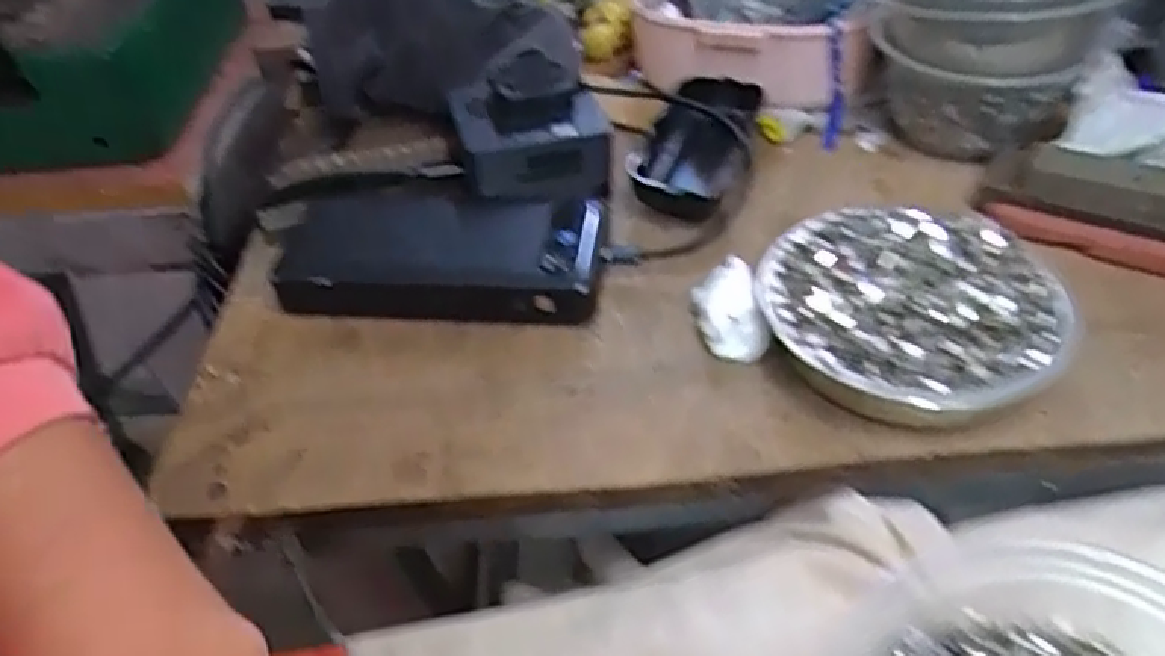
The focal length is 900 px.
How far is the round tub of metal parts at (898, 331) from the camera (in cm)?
38.1
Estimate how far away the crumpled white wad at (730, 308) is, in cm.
39.4
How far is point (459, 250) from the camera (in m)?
0.425
